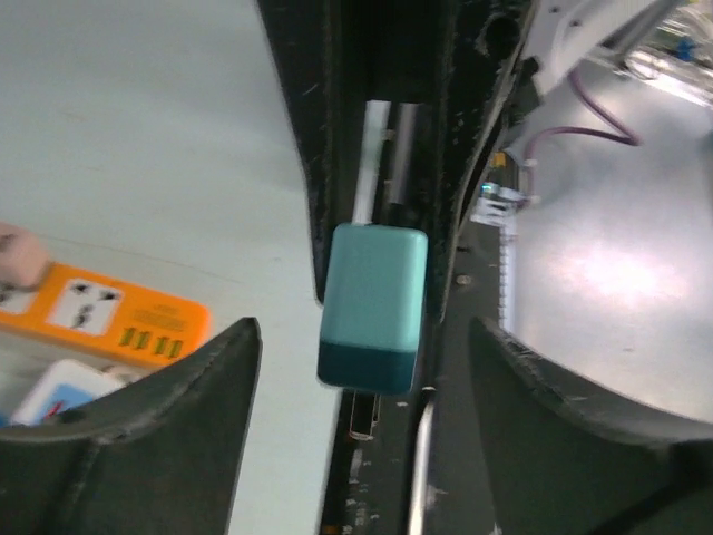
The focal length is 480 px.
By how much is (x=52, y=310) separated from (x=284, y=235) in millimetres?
179

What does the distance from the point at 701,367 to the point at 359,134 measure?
0.509 meters

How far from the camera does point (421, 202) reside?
458mm

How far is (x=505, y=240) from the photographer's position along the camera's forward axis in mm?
478

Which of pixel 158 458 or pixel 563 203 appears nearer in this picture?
pixel 158 458

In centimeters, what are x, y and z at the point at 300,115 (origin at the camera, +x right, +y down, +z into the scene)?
(-1.4, -3.9, 12.2)

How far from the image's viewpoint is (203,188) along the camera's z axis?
417 mm

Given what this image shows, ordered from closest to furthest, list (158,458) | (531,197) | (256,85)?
(158,458), (256,85), (531,197)

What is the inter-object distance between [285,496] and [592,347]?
313 mm

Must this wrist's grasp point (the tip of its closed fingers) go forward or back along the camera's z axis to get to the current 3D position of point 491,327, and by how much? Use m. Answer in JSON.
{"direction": "back", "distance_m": 0.022}

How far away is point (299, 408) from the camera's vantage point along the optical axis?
1.198 feet

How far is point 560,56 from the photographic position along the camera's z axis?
34.3 centimetres

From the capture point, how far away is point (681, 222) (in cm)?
56.3

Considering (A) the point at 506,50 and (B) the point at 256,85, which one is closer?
(A) the point at 506,50

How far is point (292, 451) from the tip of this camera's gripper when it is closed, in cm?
23.9

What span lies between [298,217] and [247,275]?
7.2cm

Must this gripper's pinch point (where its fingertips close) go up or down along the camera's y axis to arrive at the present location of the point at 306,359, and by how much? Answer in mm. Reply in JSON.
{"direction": "down", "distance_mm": 55}

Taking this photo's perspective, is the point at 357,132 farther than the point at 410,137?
No

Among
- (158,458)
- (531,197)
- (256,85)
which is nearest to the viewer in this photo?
(158,458)

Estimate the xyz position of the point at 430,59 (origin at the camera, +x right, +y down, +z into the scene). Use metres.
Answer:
(0.023, -0.065, 0.149)

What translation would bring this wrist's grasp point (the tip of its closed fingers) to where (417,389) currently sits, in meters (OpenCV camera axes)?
(0.048, 0.082, 0.243)

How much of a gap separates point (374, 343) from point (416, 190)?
0.365 m

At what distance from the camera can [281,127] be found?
1.523ft

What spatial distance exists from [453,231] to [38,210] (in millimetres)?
364

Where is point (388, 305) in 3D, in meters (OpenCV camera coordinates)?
(0.008, 0.010, 0.119)

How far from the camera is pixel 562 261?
489 mm

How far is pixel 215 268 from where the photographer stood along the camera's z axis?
1.285 ft
